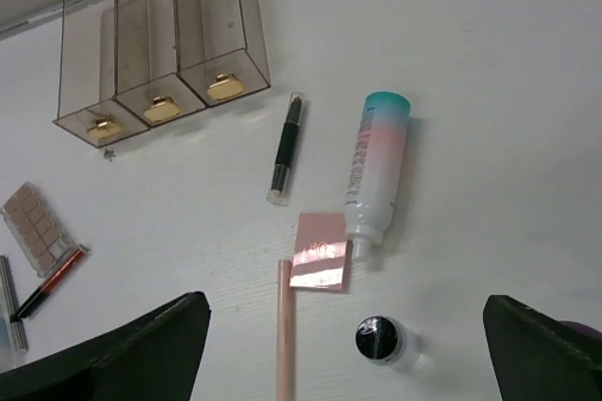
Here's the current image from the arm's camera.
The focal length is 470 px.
<question>If you rotated the image a half turn, which side of the black-capped vial at (377, 340) would the black pencil at (284, 161) be on, right or left?</question>
<answer>Right</answer>
<question>In an image editor, if I drag the black pencil at (284, 161) horizontally until it overlaps the gripper, which direction, right or left, do I drag?</question>
<answer>Right</answer>
<question>If a printer prints this photo starting from its top edge, which of the black-capped vial at (377, 340) or the black pencil at (284, 161) gets printed first?</question>
<answer>The black pencil</answer>
<question>With only the camera's flash lighting them and equally reflective surfaces, which should I tell someone will look brighter, the black pencil at (284, 161) or the black-capped vial at (377, 340)?</question>
<answer>The black-capped vial</answer>
